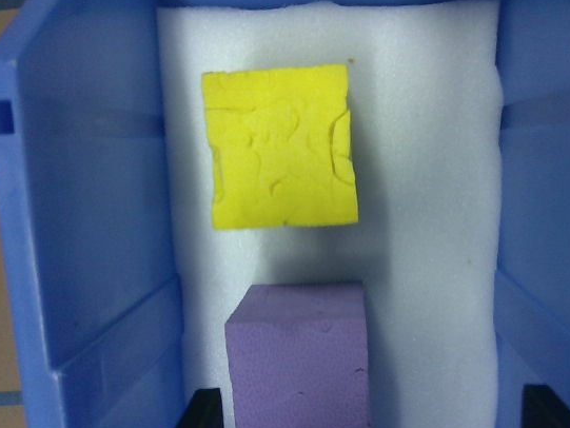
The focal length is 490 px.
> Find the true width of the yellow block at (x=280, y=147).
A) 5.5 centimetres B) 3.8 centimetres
A
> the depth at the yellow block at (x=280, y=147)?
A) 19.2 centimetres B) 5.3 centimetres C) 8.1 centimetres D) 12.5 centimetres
A
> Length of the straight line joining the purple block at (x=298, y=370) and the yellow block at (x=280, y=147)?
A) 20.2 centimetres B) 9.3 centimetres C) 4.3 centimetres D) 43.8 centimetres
B
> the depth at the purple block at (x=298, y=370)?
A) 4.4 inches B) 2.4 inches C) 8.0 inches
C
